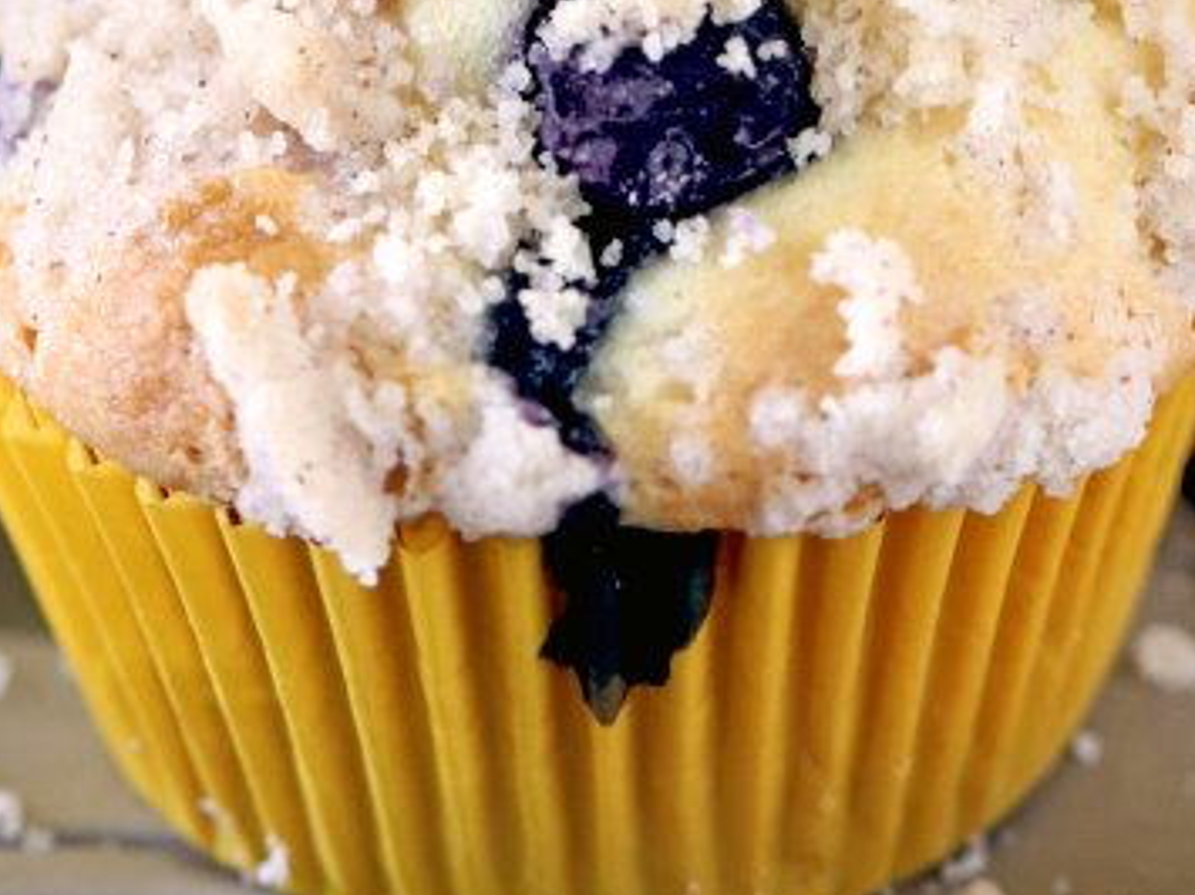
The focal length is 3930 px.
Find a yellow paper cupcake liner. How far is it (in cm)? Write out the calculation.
Position in the image: (503, 731)
Endpoints: (58, 640), (1078, 721)
Size in pixels = √((1078 - 58)² + (721 - 640)²) = 1023 px
True size ≈ 5.7 cm
Distance = focal length · true size / size in pixels = 3930 · 5.7 / 1023 = 21.9 cm
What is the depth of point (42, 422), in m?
0.21
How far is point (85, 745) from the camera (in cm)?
24.0
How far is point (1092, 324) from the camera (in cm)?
20.0
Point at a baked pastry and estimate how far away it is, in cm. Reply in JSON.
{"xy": [654, 163], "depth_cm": 19.8}
